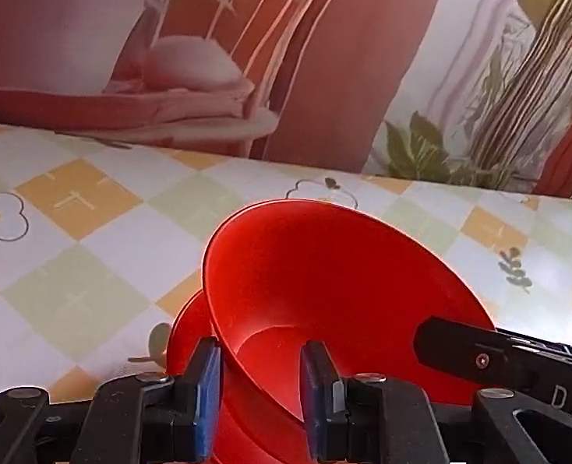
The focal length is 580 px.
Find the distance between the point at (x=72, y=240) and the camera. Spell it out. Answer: Thirty-one centimetres
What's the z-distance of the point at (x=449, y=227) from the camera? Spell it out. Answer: Forty-four centimetres
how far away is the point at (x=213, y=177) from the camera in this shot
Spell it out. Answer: Thirty-nine centimetres
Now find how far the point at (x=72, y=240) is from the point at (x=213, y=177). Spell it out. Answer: Twelve centimetres
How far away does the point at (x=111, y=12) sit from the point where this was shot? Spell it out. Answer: Thirty-nine centimetres
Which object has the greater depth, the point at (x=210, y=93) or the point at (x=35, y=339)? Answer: The point at (x=210, y=93)
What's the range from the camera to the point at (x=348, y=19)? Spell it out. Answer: Forty-eight centimetres
